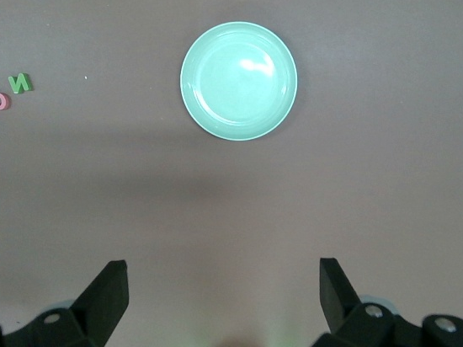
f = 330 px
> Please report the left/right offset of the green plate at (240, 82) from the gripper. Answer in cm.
right: 0.6 cm
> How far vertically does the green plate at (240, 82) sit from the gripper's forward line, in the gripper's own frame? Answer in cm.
up: 12.4 cm
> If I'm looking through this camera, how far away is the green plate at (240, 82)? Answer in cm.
57.2 cm
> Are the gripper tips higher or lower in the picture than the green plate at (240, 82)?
lower
